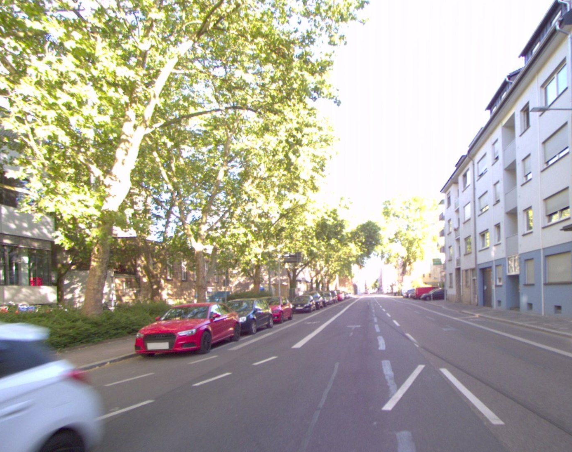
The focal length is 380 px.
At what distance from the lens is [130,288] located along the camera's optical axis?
41.9 metres

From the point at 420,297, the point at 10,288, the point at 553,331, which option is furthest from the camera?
the point at 420,297

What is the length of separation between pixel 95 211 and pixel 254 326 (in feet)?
21.6

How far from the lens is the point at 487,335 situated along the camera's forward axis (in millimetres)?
12076

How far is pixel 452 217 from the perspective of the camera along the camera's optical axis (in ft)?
121

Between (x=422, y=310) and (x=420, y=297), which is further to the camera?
(x=420, y=297)

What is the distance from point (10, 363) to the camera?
3.06m

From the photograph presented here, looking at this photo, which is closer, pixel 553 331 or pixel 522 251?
pixel 553 331

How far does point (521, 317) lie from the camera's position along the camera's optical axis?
16.8 m

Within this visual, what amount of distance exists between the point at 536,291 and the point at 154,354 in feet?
57.6

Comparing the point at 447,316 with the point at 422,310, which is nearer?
the point at 447,316

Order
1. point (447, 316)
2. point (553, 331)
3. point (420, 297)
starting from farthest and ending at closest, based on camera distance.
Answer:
1. point (420, 297)
2. point (447, 316)
3. point (553, 331)

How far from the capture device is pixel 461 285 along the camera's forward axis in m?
34.4

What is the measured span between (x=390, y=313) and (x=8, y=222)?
24.0 meters

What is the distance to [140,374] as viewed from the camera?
29.8 feet

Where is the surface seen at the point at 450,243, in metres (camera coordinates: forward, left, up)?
(37.50, -17.58, -1.63)

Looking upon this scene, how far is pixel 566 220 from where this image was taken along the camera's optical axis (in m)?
14.7

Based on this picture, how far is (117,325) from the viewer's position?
14.1m

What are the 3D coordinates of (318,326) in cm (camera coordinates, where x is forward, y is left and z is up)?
(1758, -164, -481)

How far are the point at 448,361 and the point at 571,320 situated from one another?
395 inches

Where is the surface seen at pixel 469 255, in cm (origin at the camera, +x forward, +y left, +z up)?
(3006, -1591, -234)

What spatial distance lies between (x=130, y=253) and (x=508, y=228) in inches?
1443

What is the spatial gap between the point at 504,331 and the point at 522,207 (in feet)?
30.6
